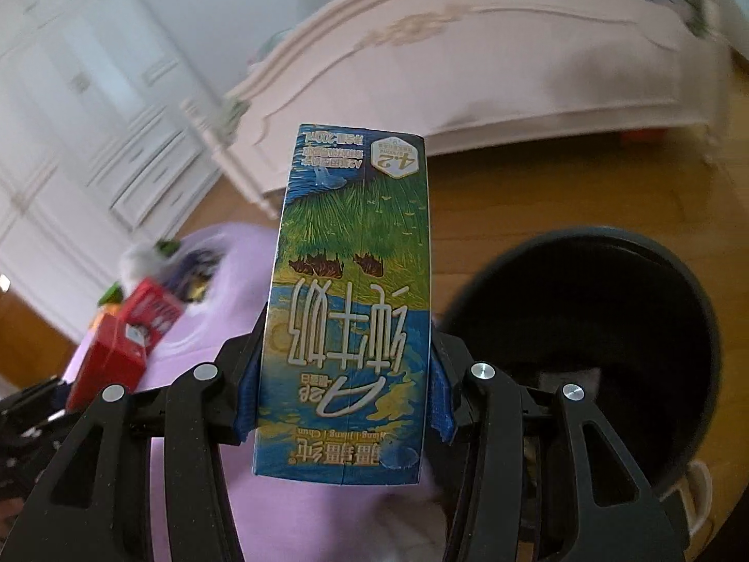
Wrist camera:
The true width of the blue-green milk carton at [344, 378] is 0.051 m.
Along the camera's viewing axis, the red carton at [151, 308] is 0.292 m out.
